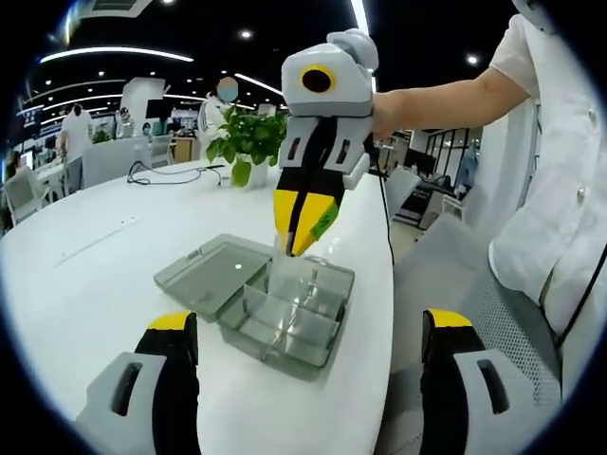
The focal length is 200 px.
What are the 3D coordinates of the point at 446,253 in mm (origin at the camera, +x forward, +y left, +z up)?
(271, -229, -45)

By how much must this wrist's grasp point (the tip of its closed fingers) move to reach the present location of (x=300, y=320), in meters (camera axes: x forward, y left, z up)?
(0.118, 0.013, -0.061)

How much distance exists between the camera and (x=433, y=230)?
330 mm

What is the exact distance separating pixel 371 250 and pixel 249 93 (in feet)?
19.494

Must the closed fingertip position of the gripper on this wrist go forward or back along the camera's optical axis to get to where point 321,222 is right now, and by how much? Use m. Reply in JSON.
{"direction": "forward", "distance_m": 0.026}

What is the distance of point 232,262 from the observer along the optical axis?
28.5 centimetres

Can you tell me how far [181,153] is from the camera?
3.663 meters

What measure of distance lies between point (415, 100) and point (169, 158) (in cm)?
327.7

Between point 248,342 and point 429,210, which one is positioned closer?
point 248,342

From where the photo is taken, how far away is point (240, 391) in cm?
13.5

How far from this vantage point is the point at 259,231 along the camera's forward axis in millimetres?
430

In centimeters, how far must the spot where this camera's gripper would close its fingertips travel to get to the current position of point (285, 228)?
6.6

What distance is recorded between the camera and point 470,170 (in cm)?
195.3

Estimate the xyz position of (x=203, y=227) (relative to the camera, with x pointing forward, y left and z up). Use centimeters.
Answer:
(39.7, 22.9, -0.4)

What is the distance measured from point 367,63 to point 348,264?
0.329 metres

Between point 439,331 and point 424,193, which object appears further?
point 424,193

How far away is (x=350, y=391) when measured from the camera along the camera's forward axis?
0.151 m

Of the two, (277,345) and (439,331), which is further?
(277,345)

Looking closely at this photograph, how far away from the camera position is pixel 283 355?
0.148 meters

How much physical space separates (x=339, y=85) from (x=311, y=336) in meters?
0.258

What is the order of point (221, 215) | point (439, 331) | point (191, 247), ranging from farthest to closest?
point (221, 215) > point (191, 247) > point (439, 331)

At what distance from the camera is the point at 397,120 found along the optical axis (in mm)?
210

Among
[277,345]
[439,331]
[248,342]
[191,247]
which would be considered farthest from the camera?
[191,247]

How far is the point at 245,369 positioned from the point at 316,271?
0.564 feet

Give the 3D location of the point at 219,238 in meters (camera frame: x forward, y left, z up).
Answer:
(0.322, 0.152, -0.021)

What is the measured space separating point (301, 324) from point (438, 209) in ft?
9.771

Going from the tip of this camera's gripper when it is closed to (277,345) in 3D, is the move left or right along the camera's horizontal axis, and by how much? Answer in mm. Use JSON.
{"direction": "left", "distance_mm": 38}
